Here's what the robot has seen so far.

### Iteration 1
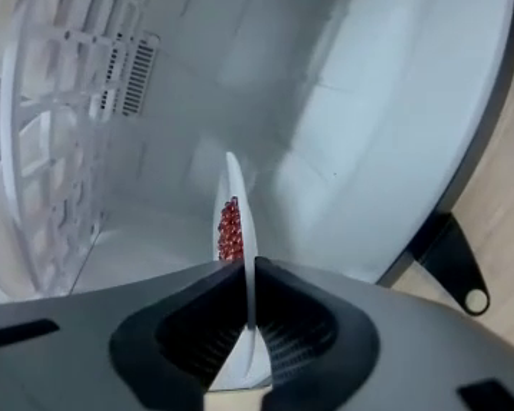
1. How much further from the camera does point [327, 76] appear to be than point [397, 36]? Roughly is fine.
0.06 metres
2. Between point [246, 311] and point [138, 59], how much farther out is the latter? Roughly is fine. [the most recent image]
0.06 metres

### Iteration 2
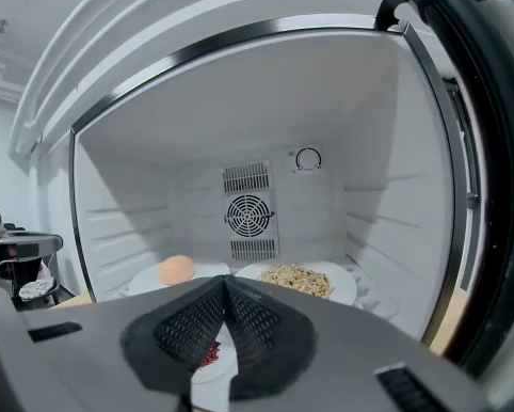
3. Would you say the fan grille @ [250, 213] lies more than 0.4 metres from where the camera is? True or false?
False
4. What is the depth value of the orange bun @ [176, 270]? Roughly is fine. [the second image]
0.21 metres
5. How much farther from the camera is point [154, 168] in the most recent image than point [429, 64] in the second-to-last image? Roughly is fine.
0.20 metres
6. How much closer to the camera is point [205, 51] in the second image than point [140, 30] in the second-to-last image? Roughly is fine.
0.07 metres
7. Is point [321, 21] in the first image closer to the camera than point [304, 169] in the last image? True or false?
True
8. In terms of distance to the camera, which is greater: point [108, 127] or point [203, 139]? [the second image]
Point [203, 139]
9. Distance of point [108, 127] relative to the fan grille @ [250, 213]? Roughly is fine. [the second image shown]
0.27 metres
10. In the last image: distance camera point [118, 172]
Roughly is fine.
0.19 metres
